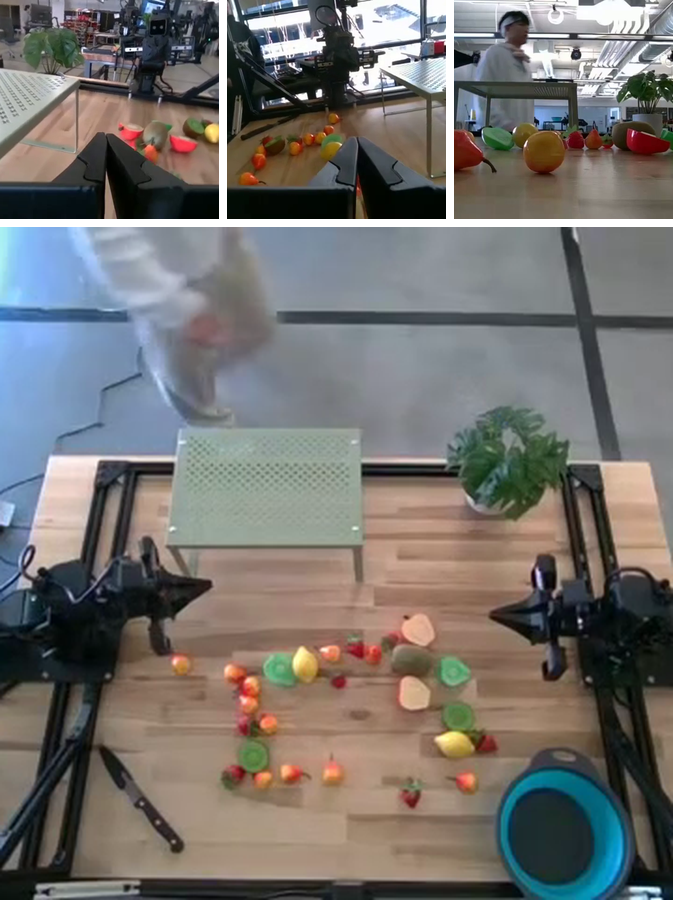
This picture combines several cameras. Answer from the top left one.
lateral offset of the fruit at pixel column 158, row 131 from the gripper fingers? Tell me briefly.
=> Around 15.2 cm right.
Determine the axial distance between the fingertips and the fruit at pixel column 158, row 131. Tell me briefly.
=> That'd be 31.4 cm.
